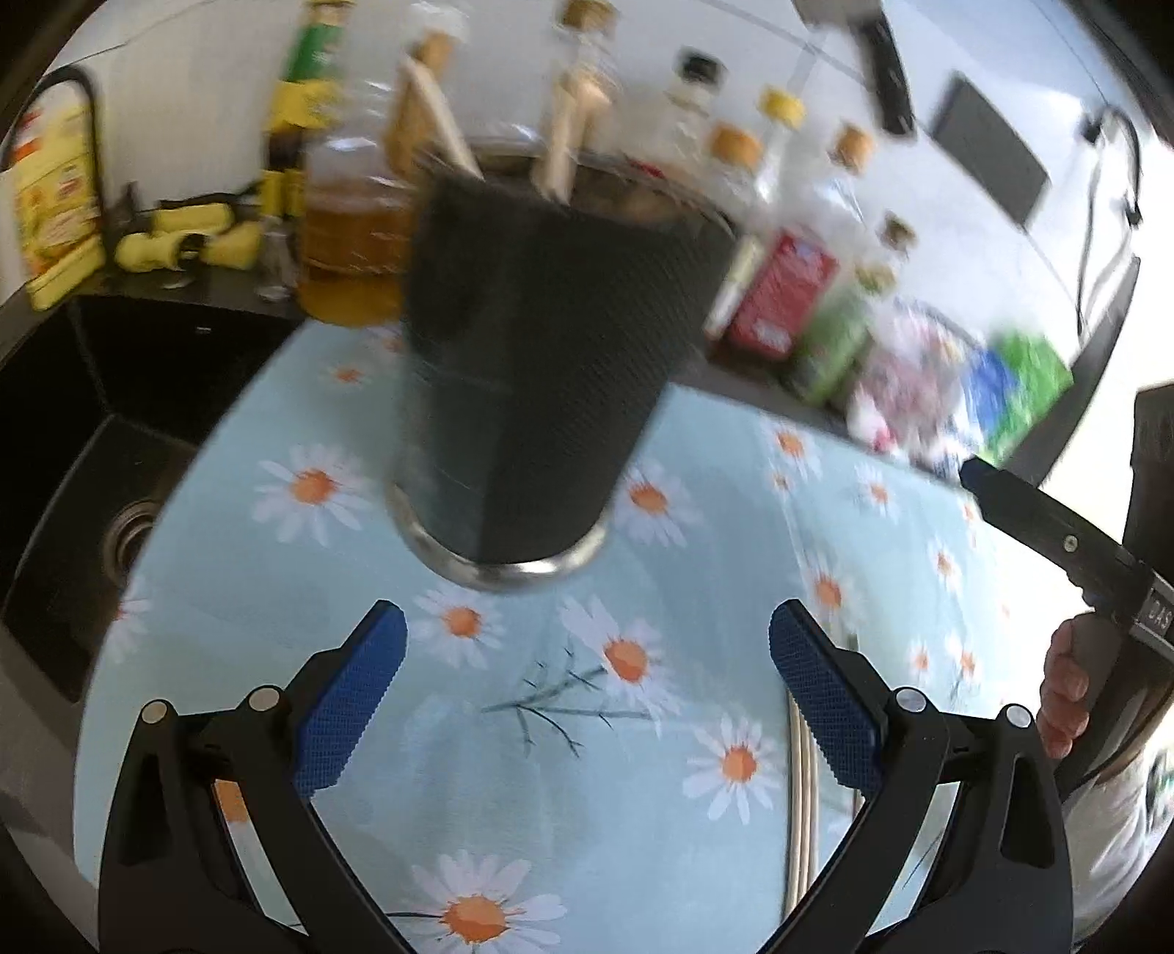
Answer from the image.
Quick one: depth of the whiter chopstick near (454, 144)?
Options: 9 cm | 28 cm | 16 cm
9 cm
Can you estimate how wide the dark round holder actually is?
Options: 3 cm | 5 cm | 1 cm | 8 cm
8 cm
Please compute the straight-line distance between the whiter chopstick near (454, 144) and the dark round holder near (552, 323).
Options: 6 cm | 8 cm
6 cm
